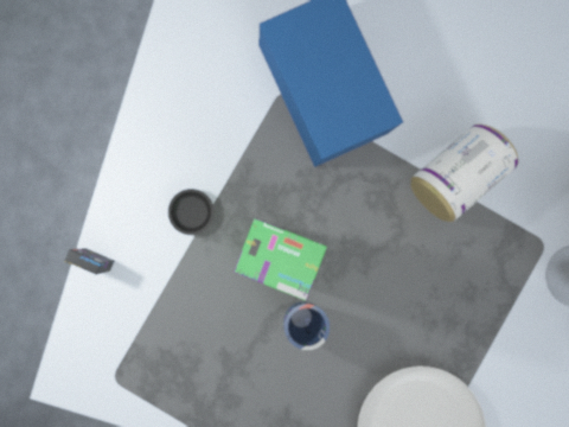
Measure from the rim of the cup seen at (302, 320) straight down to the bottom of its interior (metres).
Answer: 0.069 m
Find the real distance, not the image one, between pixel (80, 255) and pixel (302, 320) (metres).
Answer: 0.292 m
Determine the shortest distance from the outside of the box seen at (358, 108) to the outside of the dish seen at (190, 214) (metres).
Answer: 0.142 m
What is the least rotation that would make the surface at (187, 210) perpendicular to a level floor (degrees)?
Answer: 90°
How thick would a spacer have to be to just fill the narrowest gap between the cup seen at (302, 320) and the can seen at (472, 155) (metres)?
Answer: 0.191 m
